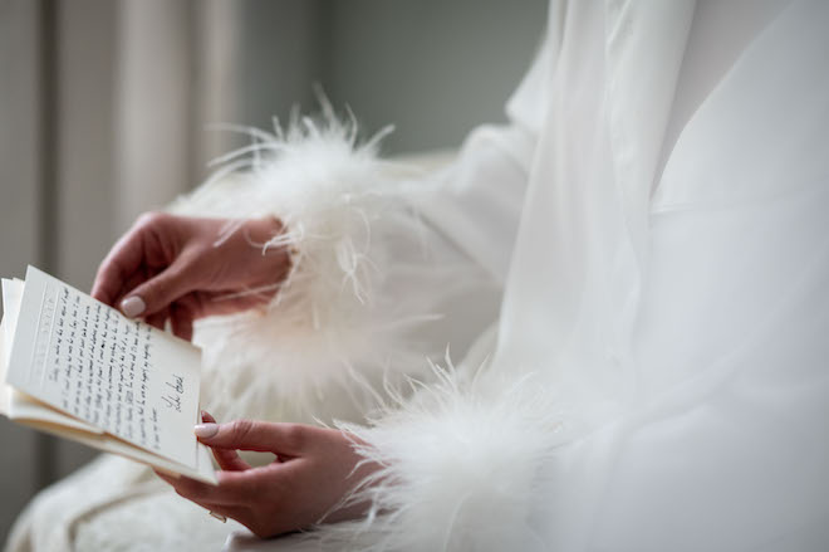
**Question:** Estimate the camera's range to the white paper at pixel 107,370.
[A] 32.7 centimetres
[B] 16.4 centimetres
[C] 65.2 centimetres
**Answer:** [C] 65.2 centimetres

